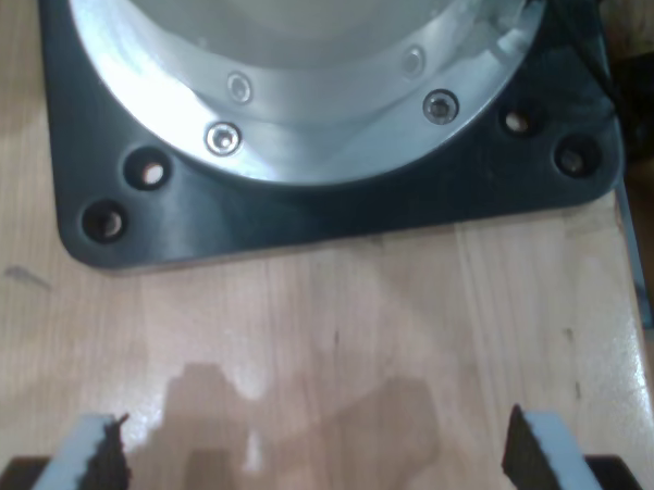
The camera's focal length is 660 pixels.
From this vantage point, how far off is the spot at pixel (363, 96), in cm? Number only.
15.2
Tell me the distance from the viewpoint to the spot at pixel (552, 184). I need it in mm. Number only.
167
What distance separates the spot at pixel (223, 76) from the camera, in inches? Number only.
5.8
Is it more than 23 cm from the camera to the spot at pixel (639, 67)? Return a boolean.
false
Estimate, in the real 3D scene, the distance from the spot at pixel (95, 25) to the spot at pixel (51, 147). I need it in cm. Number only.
3.3
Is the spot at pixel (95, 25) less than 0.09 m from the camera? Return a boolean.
false
